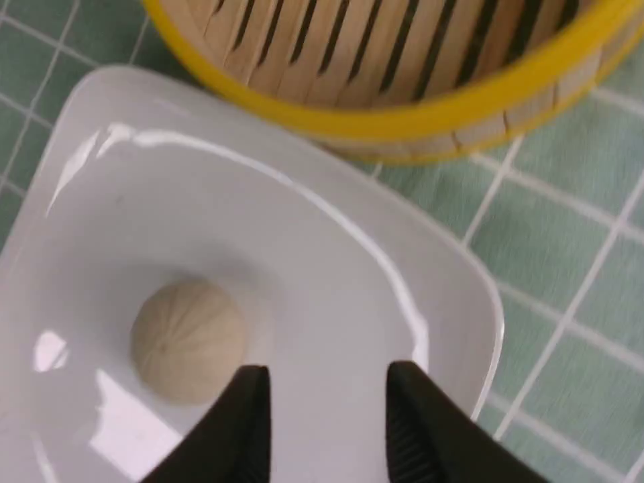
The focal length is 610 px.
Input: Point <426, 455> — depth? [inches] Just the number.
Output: 3.4
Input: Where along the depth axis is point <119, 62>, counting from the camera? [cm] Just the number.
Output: 34.3
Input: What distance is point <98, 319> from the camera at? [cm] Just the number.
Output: 32.7
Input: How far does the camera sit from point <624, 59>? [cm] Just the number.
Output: 25.2
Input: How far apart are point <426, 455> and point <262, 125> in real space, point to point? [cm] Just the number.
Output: 21.8
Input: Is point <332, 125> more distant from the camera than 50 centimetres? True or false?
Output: False
